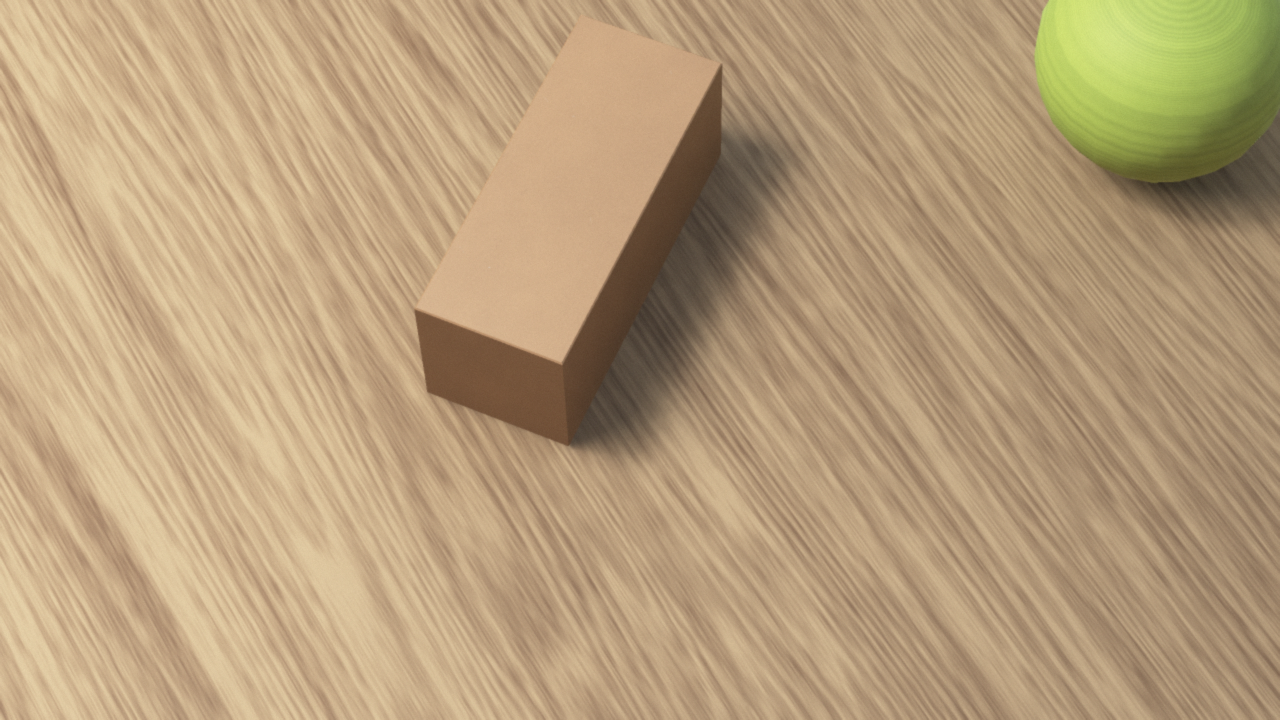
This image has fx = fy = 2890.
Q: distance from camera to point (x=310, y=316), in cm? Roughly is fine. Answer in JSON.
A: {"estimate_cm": 83}
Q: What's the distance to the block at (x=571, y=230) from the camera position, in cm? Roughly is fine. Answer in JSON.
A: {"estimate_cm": 79}
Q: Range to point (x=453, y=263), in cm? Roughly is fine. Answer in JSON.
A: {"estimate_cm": 78}
